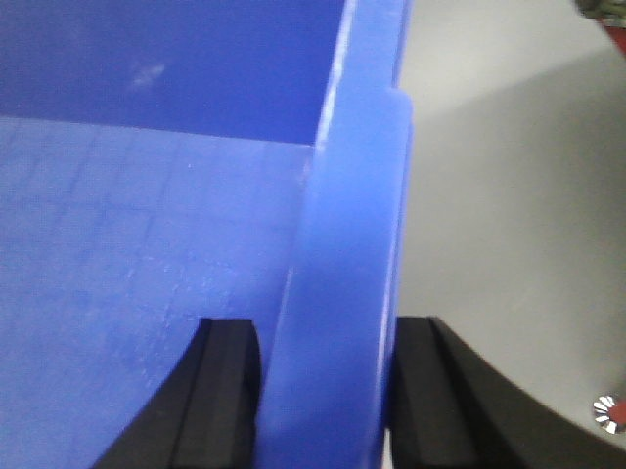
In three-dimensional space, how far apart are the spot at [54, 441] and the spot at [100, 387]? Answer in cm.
3.2 cm
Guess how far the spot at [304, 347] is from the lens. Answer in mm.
93 mm
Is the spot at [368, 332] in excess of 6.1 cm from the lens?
yes
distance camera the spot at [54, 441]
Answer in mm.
243 mm
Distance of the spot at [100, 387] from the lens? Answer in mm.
250 mm
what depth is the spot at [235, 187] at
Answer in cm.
29.9 cm
